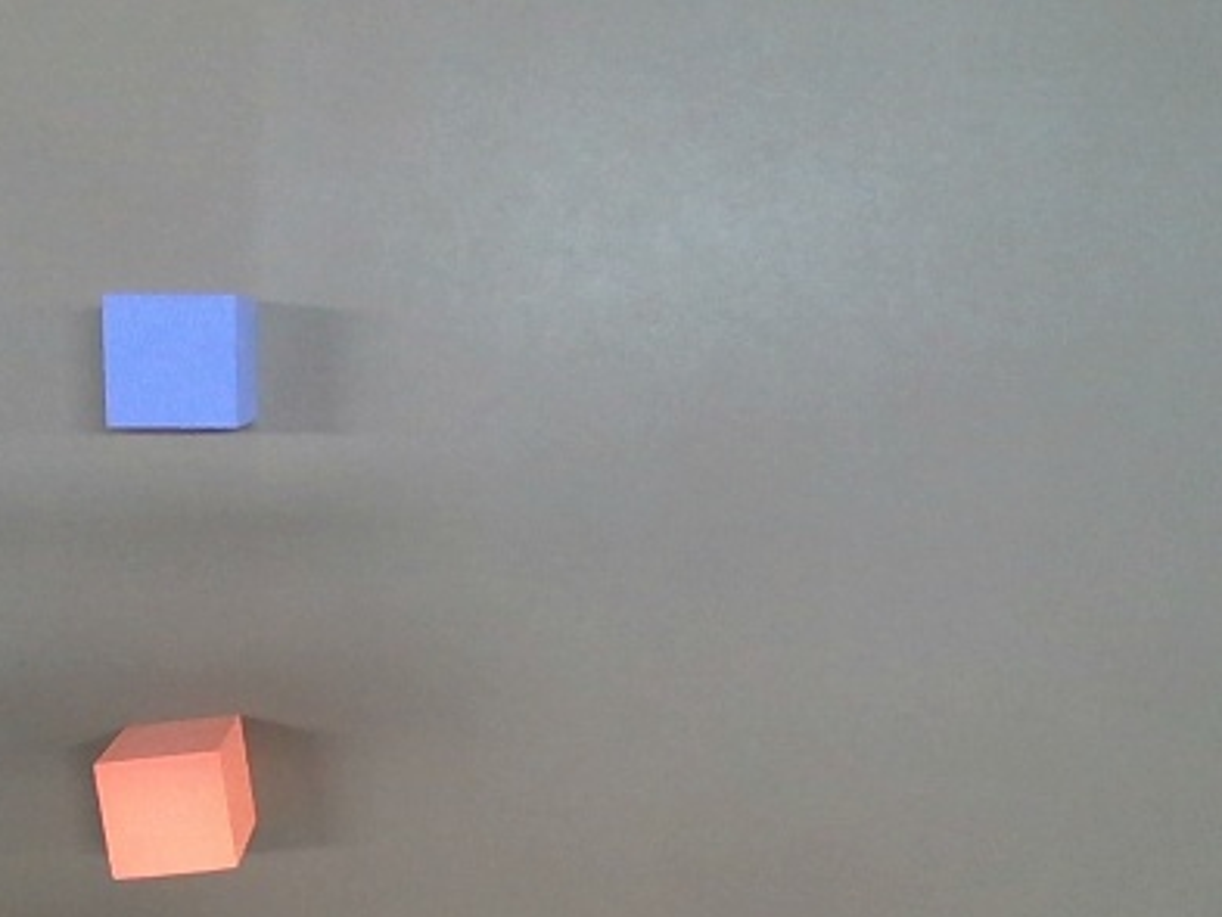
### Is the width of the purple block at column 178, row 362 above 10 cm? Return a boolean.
false

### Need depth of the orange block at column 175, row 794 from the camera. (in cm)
About 57.9 cm from the camera.

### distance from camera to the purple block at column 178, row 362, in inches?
Approximately 21.3 in.

